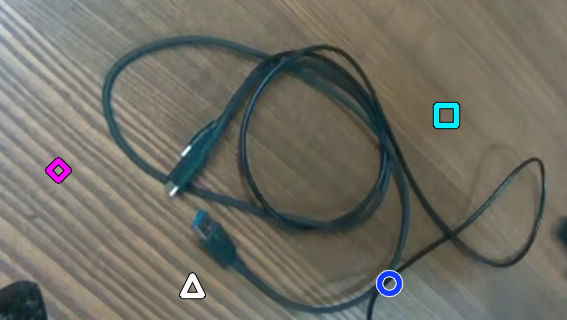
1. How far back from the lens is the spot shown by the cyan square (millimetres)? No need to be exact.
About 448 millimetres.
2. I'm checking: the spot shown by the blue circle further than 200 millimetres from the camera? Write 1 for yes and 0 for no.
1
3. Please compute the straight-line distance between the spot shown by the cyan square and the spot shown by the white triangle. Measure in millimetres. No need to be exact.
About 237 millimetres.
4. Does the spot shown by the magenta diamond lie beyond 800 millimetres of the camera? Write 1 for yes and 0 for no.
0
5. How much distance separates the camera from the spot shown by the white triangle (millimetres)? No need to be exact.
About 343 millimetres.
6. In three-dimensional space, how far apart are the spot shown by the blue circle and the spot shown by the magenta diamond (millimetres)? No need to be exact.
About 232 millimetres.
